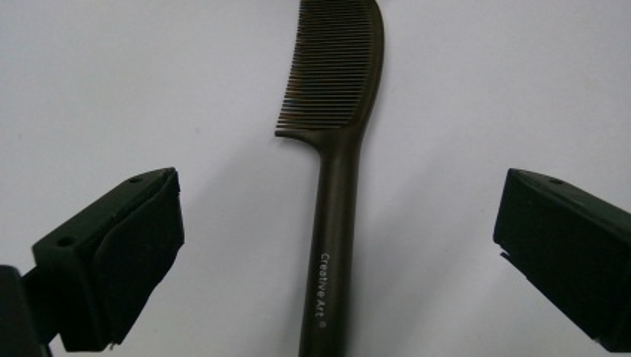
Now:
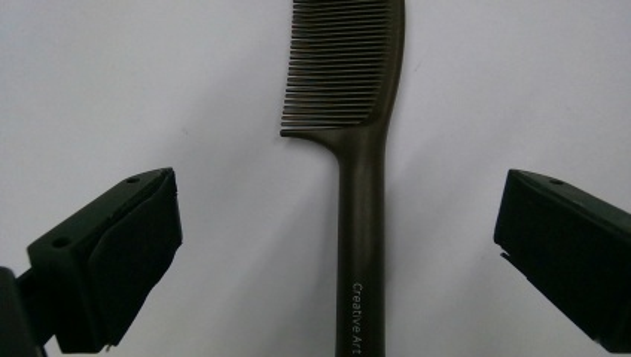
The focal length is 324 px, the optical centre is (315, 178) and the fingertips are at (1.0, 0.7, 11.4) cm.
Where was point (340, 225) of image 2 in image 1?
[316, 208]
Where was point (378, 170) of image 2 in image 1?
[352, 163]
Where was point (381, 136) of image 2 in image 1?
[358, 136]
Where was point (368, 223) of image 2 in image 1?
[340, 204]
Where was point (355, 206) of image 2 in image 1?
[330, 193]
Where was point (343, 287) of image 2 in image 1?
[313, 264]
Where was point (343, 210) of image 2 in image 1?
[320, 196]
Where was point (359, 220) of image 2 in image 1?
[333, 201]
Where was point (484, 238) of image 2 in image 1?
[451, 233]
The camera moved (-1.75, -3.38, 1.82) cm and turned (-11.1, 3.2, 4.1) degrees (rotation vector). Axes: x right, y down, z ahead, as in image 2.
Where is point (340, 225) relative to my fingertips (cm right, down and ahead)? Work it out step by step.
In image 1: (316, 208)
Lens distortion: small
Corrected for the turn = (316, 208) rotated by (11.1, -3.2, -4.1) degrees = (298, 146)
Shift in y = 146 − 225 = -79 px
Pixels from centre = 146 − 178 = -32 px
Depth = (focal length × move down − pixels from centre × move ahead) ÷ shift = (324 × (-3.38) − (-32) × 1.82) ÷ (-79) = (-1095.12 − (-58.24)) ÷ (-79) = -1036.88 ÷ (-79) = 13.1 cm
Right of the camera = (x − centre x) × depth ÷ focal length = (340 − 315) × 13.1 ÷ 324 = 1.0 cm
Down from the camera = (y − centre y) × depth ÷ focal length = (225 − 178) × 13.1 ÷ 324 = 1.9 cm
From the fingertips = (right, down, depth) − fingertips = (1.0, 1.9, 13.1) − (1.0, 0.7, 11.4) = (0.0, 1.2, 1.7) cm
If I closed now, would that point be between the fingertips? maybe
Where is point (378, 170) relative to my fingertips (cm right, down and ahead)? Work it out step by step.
In image 1: (352, 163)
Lens distortion: small
Corrected for the turn = (352, 163) rotated by (11.1, -3.2, -4.1) degrees = (331, 97)
Shift in y = 97 − 170 = -73 px
Pixels from centre = 97 − 178 = -81 px
Depth = (focal length × move down − pixels from centre × move ahead) ÷ shift = (324 × (-3.38) − (-81) × 1.82) ÷ (-73) = (-1095.12 − (-147.42)) ÷ (-73) = -947.7 ÷ (-73) = 13.0 cm
Right of the camera = (x − centre x) × depth ÷ focal length = (378 − 315) × 13.0 ÷ 324 = 2.5 cm
Down from the camera = (y − centre y) × depth ÷ focal length = (170 − 178) × 13.0 ÷ 324 = -0.3 cm
From the fingertips = (right, down, depth) − fingertips = (2.5, -0.3, 13.0) − (1.0, 0.7, 11.4) = (1.5, -1.0, 1.6) cm
If I closed now, would that point be between the fingertips? no
